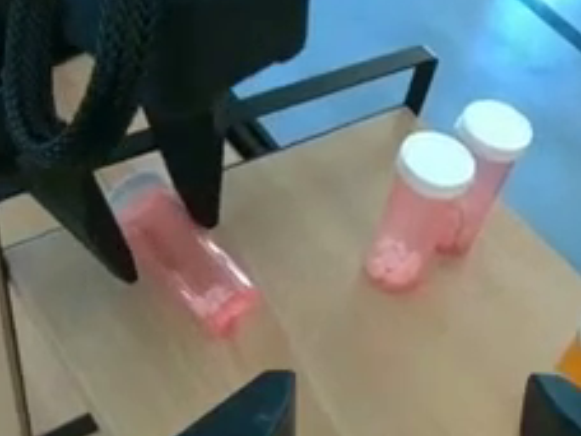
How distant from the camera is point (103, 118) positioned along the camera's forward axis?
191mm

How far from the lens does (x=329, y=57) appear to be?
1.98 meters

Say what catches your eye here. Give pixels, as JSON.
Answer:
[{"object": "thin dark upright divider", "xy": [6, 312]}]

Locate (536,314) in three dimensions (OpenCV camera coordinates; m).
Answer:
(0.100, 0.039, 0.327)

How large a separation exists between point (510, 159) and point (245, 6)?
14.5cm

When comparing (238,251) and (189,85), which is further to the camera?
(238,251)

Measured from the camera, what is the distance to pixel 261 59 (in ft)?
0.68

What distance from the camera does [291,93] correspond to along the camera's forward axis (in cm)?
33.8

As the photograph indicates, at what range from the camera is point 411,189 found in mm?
295

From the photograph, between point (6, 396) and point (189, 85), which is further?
point (6, 396)

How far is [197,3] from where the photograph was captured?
183mm

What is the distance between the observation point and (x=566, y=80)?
83.39 inches

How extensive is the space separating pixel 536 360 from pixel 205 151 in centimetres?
14.8

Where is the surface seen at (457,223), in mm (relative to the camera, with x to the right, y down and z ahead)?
(67, 2, 328)

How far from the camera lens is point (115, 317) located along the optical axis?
0.29 metres

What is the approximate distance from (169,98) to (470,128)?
0.468ft

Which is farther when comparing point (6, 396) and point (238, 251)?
point (6, 396)

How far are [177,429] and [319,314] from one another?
71 millimetres
